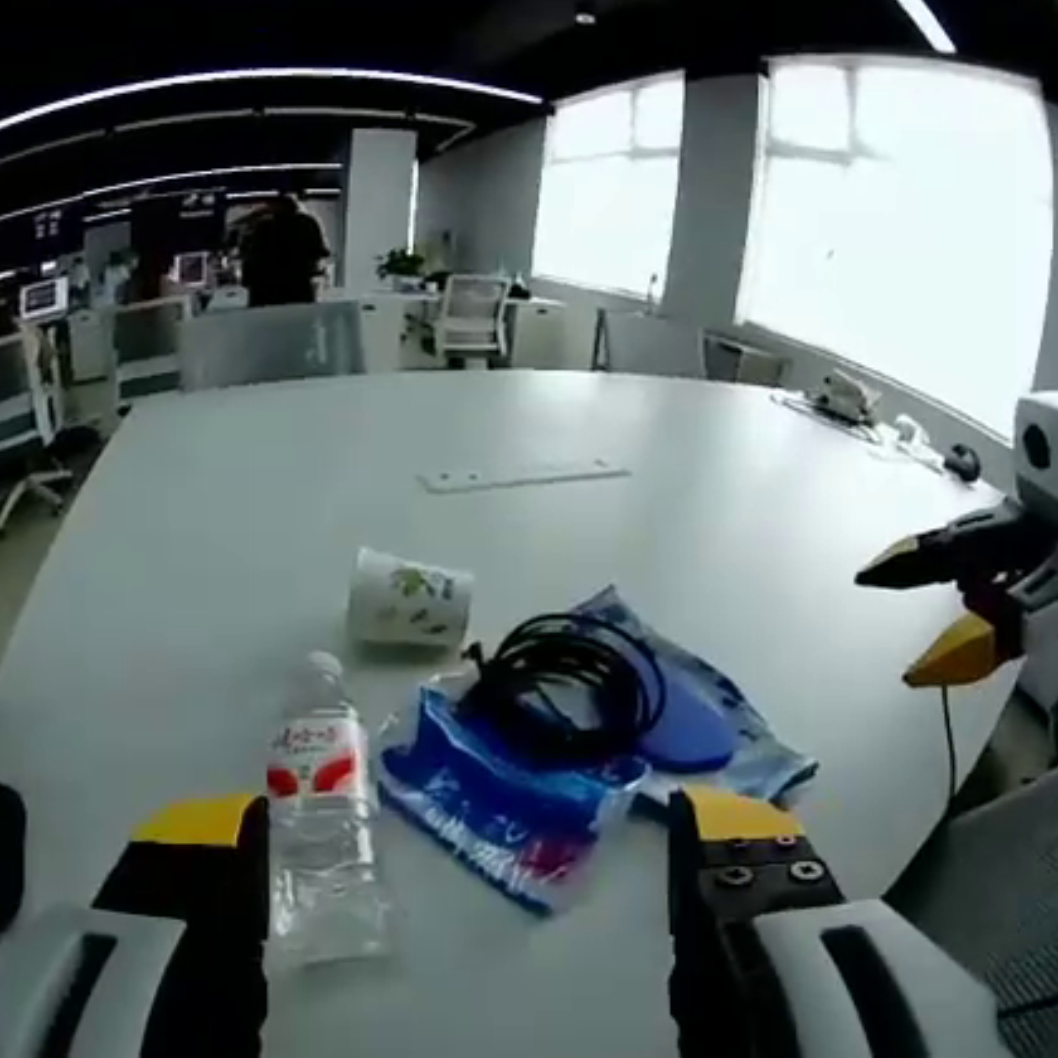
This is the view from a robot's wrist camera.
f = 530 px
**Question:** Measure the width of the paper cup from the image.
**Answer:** approximately 3.0 inches

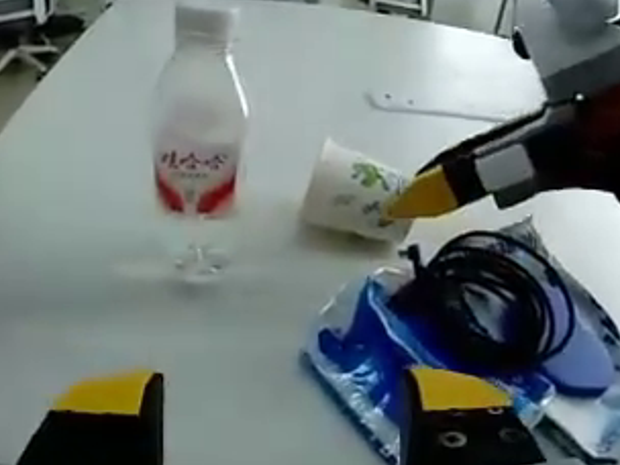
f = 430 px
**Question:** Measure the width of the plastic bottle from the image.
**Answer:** approximately 1.8 inches

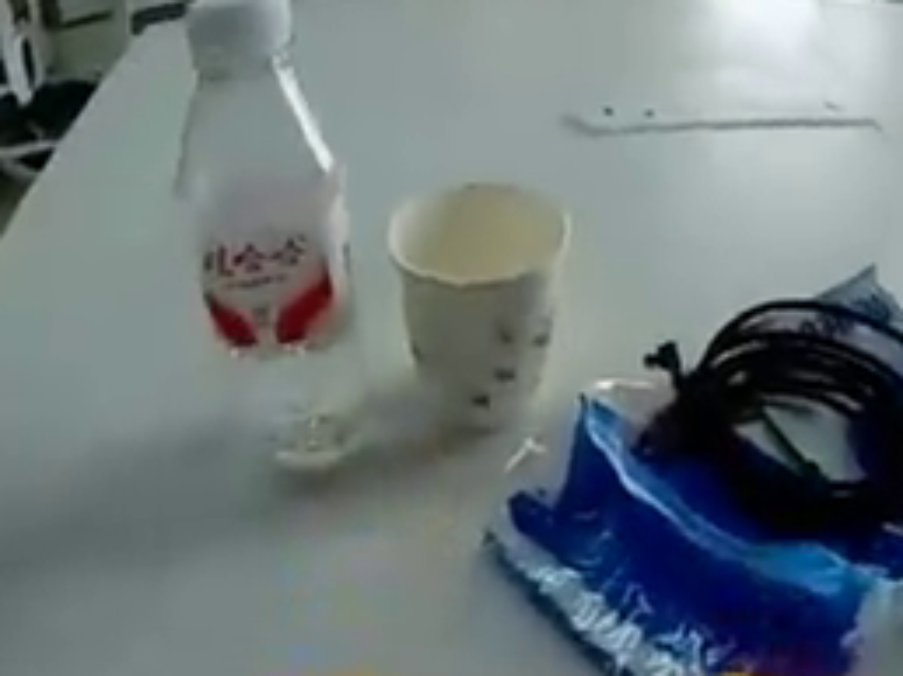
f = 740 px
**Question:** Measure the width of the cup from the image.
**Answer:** approximately 2.1 inches

